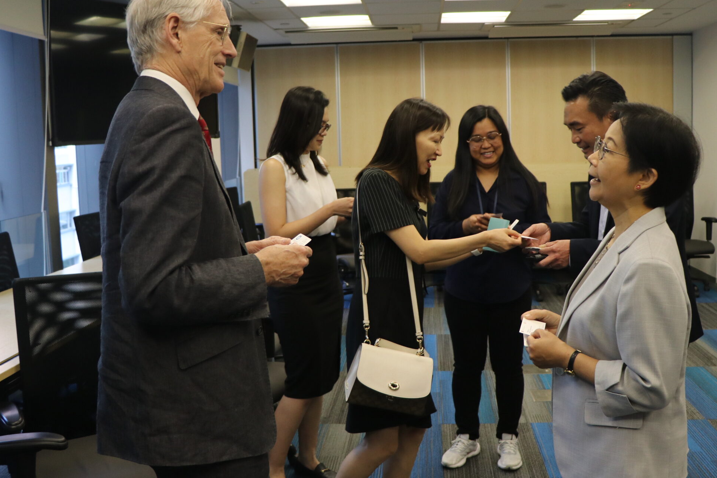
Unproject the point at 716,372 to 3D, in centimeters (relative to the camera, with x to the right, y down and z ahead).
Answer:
(230, 86, 422)

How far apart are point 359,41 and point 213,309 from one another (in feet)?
22.9

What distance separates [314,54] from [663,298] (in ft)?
23.3

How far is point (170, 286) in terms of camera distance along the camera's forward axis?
1.13 meters

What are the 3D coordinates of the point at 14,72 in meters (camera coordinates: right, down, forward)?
(-2.38, -1.16, 4.61)

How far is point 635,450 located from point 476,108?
5.75 ft

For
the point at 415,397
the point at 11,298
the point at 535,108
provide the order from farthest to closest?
the point at 535,108, the point at 11,298, the point at 415,397

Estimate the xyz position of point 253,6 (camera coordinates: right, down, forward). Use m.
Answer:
(-0.89, -1.96, 5.54)

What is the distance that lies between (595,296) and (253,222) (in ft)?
13.1

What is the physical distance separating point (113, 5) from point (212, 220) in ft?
14.8

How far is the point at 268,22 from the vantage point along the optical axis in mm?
6314

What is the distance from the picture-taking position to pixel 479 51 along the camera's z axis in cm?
768

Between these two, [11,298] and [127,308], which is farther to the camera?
[11,298]

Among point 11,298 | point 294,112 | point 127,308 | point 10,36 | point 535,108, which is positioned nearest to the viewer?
point 127,308

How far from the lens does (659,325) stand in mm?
1258

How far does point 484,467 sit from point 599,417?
1.81 m

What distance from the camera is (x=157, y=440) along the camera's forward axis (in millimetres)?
1213

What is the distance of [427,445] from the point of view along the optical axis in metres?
3.32

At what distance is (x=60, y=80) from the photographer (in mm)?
4638

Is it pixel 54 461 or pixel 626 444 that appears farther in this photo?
pixel 54 461

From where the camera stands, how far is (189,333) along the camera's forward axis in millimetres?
1212

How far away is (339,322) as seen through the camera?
2.75 meters

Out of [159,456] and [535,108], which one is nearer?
[159,456]
